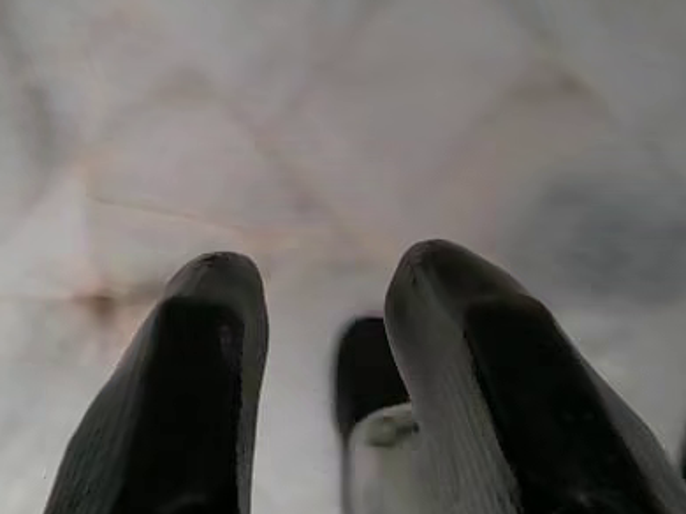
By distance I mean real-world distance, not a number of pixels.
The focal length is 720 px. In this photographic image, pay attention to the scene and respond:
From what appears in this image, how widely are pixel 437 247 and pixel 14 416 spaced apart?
2.280ft

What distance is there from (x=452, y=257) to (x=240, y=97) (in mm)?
653

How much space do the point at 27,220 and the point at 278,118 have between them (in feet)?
0.914

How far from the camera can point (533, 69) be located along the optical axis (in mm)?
765

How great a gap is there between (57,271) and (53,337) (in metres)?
0.065

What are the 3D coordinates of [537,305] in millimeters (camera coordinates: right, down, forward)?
(21, 5, 80)

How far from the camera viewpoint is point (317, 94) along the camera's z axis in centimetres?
71.4

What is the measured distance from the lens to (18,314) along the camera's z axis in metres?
0.697

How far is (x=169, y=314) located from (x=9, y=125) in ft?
2.458

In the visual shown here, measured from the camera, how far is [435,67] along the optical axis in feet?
2.427

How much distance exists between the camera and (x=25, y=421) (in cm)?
68.4

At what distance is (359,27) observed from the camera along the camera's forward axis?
0.734 meters

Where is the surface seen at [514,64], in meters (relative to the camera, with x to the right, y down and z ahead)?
(0.178, -0.202, 0.761)

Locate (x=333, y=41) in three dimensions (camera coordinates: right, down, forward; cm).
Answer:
(-1.0, -22.1, 72.7)

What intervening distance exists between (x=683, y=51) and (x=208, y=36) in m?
0.508

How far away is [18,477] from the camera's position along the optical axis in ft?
2.227

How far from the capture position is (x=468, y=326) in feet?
0.241

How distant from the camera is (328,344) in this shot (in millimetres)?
673
